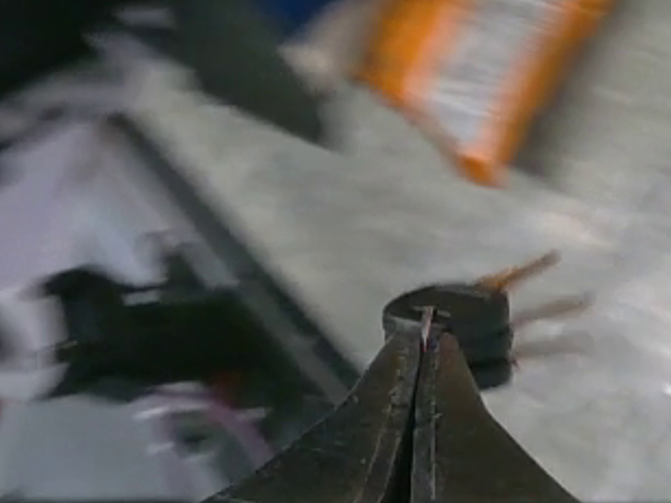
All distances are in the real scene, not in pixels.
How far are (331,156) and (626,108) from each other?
236 millimetres

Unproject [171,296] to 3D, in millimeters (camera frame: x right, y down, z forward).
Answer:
(-131, 36, 727)

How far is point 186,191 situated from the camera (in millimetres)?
760

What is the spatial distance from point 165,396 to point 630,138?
45.4 cm

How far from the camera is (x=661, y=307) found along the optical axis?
42.0 cm

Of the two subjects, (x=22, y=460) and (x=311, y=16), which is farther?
(x=22, y=460)

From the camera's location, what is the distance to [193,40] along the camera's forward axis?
0.241 metres

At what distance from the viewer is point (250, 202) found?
691mm

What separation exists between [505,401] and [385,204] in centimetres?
15.8

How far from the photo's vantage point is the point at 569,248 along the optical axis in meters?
0.464

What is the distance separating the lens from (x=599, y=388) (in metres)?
0.446

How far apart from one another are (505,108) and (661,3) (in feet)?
0.319

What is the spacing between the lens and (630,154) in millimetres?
438

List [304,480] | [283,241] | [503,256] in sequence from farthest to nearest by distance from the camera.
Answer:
[283,241] > [503,256] > [304,480]

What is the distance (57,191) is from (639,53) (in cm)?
65.2

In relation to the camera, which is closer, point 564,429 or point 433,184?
point 564,429

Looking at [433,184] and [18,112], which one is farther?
[433,184]

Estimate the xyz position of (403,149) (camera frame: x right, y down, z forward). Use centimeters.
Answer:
(4.5, -6.7, 56.6)

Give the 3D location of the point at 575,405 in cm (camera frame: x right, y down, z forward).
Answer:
(13.1, 8.4, 45.6)

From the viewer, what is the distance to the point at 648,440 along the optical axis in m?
0.423

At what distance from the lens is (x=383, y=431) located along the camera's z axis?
9.7 cm

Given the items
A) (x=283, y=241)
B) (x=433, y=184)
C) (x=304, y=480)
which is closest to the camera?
(x=304, y=480)

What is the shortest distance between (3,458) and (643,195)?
0.823 m
